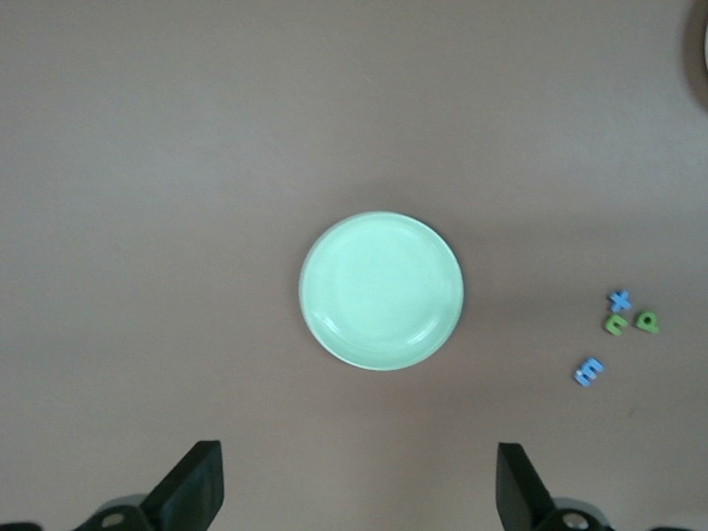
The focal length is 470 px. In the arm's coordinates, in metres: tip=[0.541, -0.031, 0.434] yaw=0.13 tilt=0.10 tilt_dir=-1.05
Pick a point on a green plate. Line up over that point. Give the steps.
Green plate: pixel (380, 282)
Where the gripper would land: (367, 281)
Offset right in the image: about 0.016 m
Offset up in the image: about -0.003 m
Image right, in the arm's axes = (cos(yaw), sin(yaw)) = (cos(0.13), sin(0.13)) = (0.992, 0.130)
Image up, in the arm's axes = (-sin(yaw), cos(yaw)) = (-0.130, 0.992)
Move = offset right * image right + offset up * image up = 0.016 * (0.992, 0.130) + (-0.003) * (-0.130, 0.992) = (0.016, -0.001) m
New position = tip + move = (0.541, -0.031) + (0.016, -0.001) = (0.557, -0.032) m
Distance to move = sqrt(0.016^2 + (-0.001)^2) = 0.016 m
Lined up before moving (within 0.02 m)? 0.016 < 0.02, so yes
